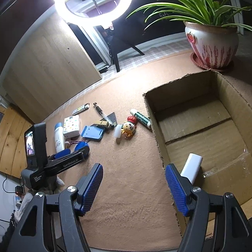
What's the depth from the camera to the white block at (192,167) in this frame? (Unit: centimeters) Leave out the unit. 14.1
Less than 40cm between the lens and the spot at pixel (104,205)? Yes.
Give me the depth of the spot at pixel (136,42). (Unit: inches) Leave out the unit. 20.0
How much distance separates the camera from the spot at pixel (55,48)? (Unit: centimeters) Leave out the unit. 36.8
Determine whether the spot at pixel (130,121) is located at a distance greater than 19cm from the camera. Yes.
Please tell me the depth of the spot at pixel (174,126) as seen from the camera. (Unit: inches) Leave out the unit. 8.8
